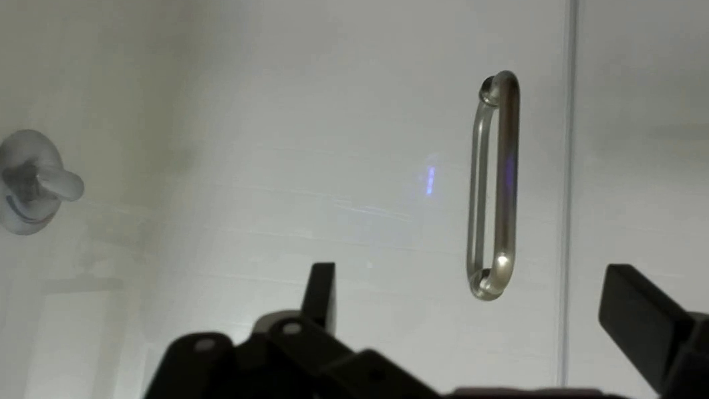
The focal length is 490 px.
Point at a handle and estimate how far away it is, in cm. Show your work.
Pixel: (508, 179)
Edges: (488, 301), (498, 72)
Apparent span = sqrt((498 - 488)**2 + (301 - 72)**2) = 229 px
True span ~ 22.3 cm
Depth = focal length * true span / apparent span = 490 * 22.3 / 229 = 47.7 cm
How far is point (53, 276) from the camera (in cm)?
93.4
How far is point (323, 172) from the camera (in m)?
1.156
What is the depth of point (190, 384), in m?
0.095
